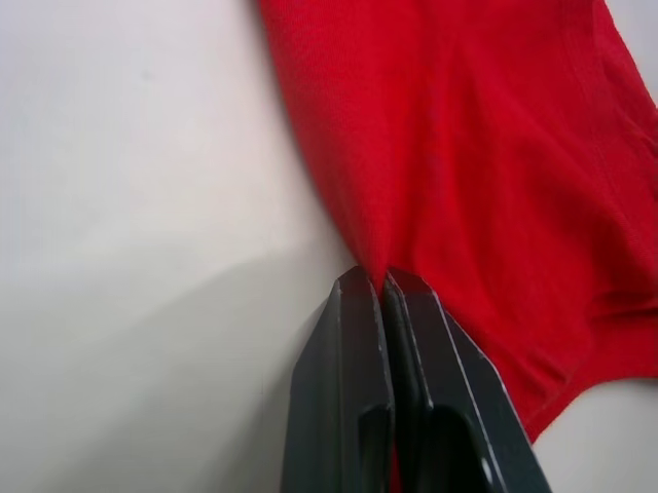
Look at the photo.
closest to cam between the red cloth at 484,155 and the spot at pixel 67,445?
spot at pixel 67,445
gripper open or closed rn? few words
closed, pinching the fabric
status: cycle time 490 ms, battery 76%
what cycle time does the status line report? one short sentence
The reported cycle time is 490 ms.
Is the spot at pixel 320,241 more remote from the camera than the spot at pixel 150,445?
Yes
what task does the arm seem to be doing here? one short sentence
It seems to be picking up or folding a piece of red fabric.
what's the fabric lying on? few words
a plain white surface
